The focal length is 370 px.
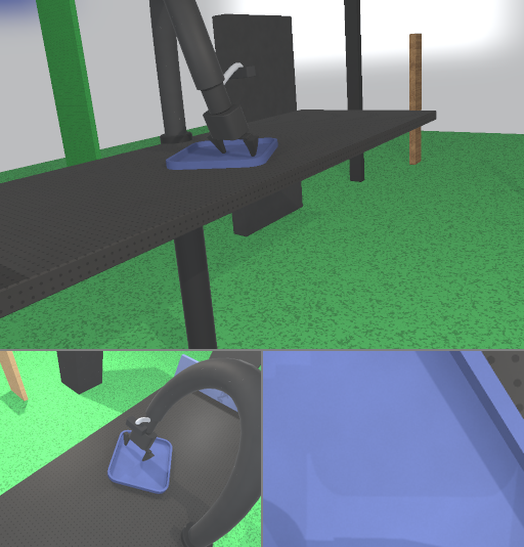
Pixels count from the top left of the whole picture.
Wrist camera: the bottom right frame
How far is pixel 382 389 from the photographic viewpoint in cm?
16.4

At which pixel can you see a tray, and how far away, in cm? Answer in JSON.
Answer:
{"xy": [283, 460], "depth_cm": 16.1}

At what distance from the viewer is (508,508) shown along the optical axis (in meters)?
0.161

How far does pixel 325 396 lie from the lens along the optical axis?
0.536 feet

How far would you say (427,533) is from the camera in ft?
0.525

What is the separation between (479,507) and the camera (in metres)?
0.161

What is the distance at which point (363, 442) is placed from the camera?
0.533 feet
